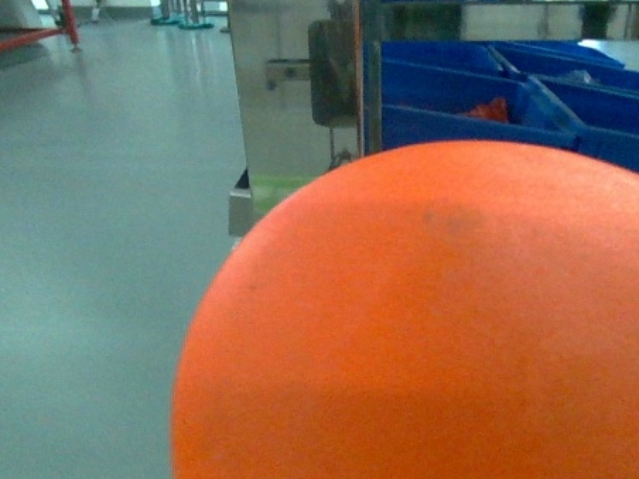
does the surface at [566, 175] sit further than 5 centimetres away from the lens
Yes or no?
yes
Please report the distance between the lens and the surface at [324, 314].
6.8 centimetres
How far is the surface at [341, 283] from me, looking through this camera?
7.0 centimetres
